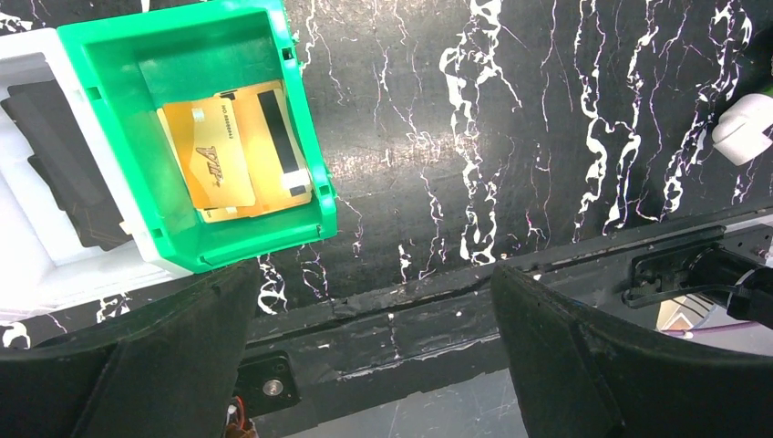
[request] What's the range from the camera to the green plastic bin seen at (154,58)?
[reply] 28.4 centimetres.
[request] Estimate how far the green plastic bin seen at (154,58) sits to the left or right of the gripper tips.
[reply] Left by 16.2 centimetres.
